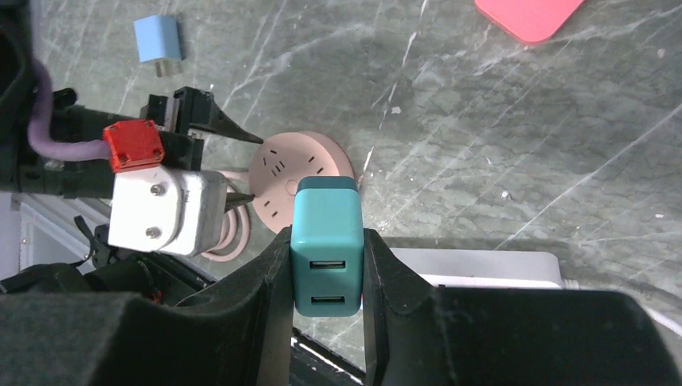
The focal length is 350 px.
Between point <564, 184> and point <307, 333>, the more distant from the lens is point <307, 333>.
Measured from the camera, the farther of point <425, 36> and point <50, 211> is point <50, 211>.
How much farther point <406, 203> is than point <133, 188> from the camera: 14.6 centimeters.
Seen from the camera, point <497, 27> lies at a depth of 25.8 centimeters.
Measured in 3D, the distance from point <406, 203> to point <564, 184> is 12.2 centimeters.
